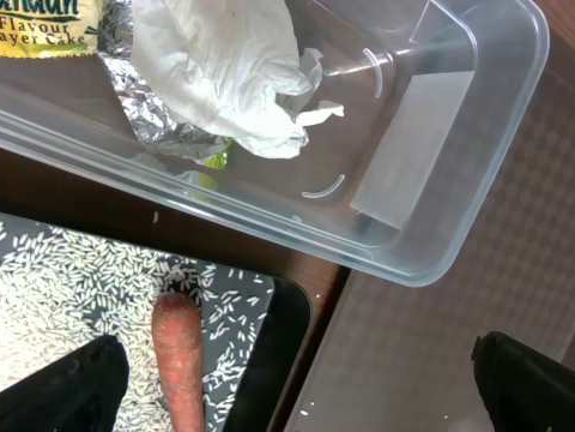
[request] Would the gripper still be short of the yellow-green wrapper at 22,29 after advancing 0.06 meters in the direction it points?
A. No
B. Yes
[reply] B. Yes
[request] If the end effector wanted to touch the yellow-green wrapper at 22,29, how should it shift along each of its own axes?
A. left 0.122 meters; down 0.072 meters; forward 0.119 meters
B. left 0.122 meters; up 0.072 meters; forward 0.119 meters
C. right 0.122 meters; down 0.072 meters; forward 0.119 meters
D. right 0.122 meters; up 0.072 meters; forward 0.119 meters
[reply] B. left 0.122 meters; up 0.072 meters; forward 0.119 meters
